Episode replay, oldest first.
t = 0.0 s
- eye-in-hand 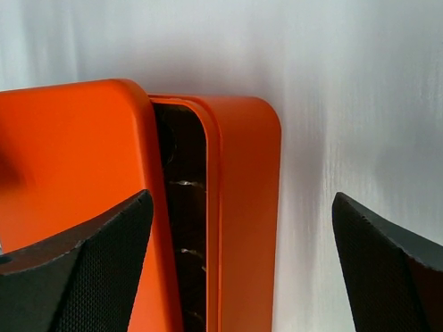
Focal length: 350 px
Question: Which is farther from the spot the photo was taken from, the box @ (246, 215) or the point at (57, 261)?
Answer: the box @ (246, 215)

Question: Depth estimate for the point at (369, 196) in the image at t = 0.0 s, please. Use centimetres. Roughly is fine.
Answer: 17 centimetres

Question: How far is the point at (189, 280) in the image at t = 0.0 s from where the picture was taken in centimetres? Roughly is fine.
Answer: 20 centimetres

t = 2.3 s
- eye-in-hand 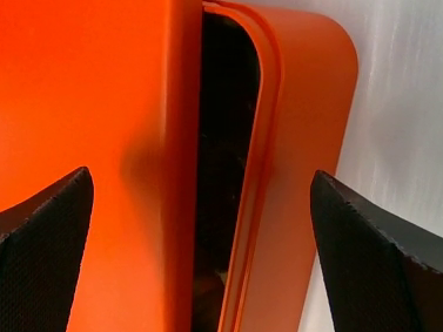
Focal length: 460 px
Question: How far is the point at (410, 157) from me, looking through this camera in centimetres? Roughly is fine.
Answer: 16 centimetres

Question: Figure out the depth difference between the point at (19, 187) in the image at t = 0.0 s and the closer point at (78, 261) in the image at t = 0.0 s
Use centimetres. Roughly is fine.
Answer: 17 centimetres

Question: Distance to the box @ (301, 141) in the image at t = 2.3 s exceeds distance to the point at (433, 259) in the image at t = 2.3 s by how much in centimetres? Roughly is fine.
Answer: 7 centimetres

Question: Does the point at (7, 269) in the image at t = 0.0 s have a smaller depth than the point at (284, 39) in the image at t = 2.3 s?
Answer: yes

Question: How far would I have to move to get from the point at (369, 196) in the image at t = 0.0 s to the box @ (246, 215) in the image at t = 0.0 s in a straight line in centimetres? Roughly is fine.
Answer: 6 centimetres

